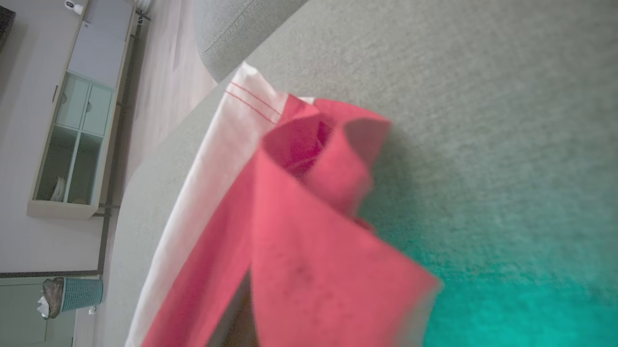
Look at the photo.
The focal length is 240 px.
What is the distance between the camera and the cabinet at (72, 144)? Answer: 5 feet
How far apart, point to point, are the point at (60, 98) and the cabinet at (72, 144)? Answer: 1 foot
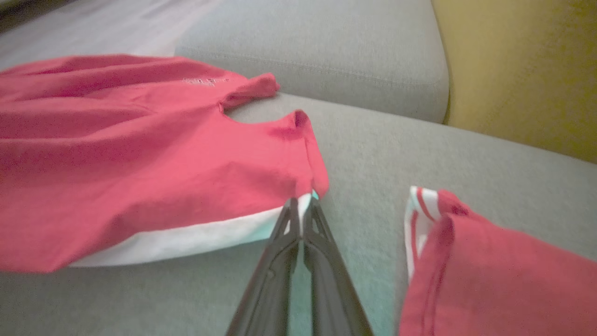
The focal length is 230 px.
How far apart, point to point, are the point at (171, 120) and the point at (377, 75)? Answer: 1 foot
